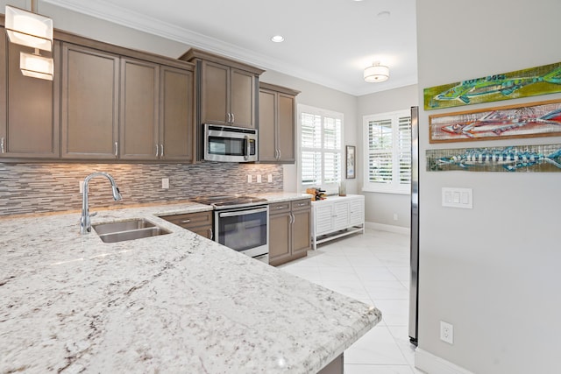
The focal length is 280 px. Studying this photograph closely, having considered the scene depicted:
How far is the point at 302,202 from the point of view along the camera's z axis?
4.11 m

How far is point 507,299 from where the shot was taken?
157 centimetres

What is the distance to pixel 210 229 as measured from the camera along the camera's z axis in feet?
9.86

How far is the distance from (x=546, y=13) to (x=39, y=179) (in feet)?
12.7

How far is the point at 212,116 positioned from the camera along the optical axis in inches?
131

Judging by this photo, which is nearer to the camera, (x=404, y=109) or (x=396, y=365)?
(x=396, y=365)

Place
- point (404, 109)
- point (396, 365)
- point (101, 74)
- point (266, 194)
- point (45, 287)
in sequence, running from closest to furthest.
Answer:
point (45, 287), point (396, 365), point (101, 74), point (266, 194), point (404, 109)

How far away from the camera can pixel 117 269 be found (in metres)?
1.09

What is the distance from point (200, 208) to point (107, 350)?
93.6 inches

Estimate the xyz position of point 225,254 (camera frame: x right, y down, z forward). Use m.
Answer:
(-0.25, 0.31, 1.28)

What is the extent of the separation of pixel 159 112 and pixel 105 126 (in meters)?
0.53

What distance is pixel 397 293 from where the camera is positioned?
9.90 ft

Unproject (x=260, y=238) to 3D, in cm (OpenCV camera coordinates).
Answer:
(-24, 64, 349)

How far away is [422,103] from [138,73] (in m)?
2.64

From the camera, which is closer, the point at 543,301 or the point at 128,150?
the point at 543,301

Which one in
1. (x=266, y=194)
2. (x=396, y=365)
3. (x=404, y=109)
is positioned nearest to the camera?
(x=396, y=365)

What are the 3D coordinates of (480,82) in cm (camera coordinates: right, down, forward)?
(117, -61, 165)

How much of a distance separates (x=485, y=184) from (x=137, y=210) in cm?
279

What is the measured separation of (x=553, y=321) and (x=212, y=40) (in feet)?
13.7

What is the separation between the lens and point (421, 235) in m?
1.93

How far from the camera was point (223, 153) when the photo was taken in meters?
3.39

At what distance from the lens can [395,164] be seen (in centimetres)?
565

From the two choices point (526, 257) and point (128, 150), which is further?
point (128, 150)
